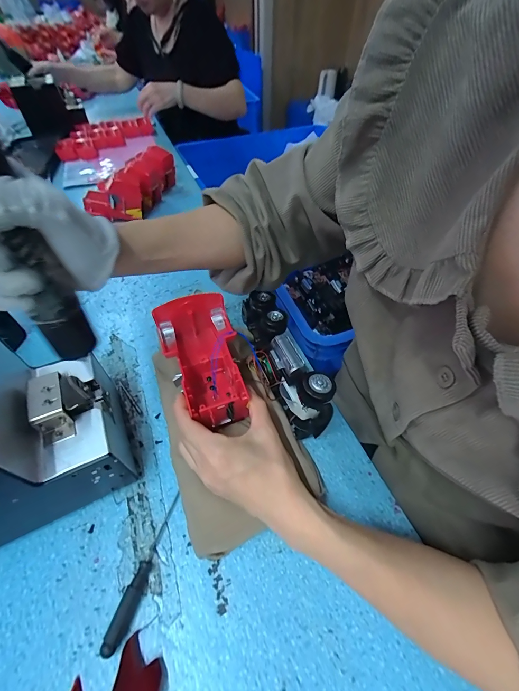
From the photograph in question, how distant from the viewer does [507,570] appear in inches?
8.50

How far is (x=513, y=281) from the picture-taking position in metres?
0.17

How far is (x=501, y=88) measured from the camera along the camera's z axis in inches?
5.78

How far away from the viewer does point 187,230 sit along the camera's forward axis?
0.28 m

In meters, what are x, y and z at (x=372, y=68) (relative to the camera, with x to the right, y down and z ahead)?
(0.068, -0.165, 0.175)

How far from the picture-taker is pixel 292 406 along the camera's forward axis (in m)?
0.32

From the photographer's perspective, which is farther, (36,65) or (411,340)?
(36,65)

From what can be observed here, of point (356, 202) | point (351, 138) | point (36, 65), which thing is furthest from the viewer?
point (36, 65)

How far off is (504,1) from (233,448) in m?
0.30

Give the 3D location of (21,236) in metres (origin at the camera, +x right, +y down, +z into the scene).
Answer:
(-0.136, -0.063, 0.169)

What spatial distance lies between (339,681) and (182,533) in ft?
0.53

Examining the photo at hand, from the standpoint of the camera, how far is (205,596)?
25.3cm

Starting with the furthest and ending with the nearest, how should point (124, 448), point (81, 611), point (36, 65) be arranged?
point (36, 65) → point (124, 448) → point (81, 611)

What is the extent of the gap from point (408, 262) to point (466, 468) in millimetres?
150

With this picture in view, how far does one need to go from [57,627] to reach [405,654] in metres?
0.28

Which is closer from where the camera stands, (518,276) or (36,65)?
(518,276)

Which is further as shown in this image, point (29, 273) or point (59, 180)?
point (59, 180)

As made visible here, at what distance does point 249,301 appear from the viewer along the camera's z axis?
15.36 inches

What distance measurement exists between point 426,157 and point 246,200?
168 millimetres

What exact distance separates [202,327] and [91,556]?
241 millimetres

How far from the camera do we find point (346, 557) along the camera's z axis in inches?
8.44

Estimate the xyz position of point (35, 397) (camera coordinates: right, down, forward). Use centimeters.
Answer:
(-19.1, 4.4, 25.2)

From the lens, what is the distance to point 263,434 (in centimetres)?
26.0
